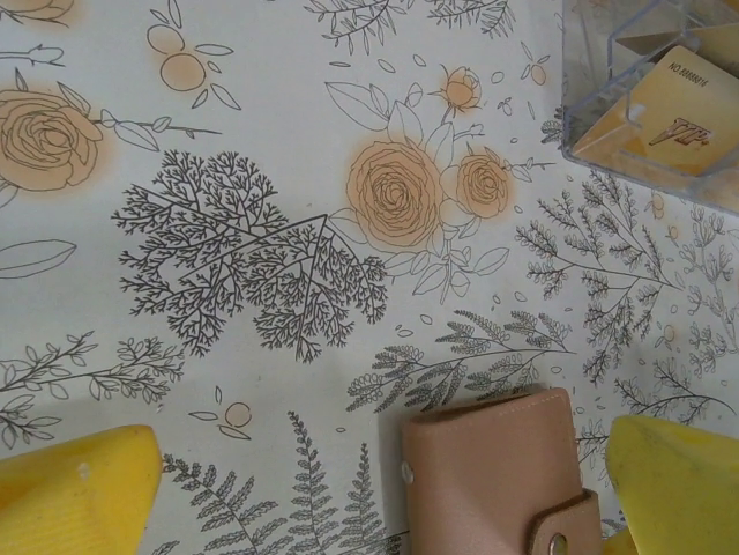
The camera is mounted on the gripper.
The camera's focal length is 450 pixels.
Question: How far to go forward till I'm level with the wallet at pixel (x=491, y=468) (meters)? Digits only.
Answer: 0.039

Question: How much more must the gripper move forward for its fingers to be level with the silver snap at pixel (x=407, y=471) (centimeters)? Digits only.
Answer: 3.4

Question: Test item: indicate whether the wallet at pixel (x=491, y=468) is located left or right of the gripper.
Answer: right

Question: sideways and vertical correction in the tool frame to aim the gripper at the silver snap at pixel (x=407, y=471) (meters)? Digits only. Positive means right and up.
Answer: 0.009, -0.048

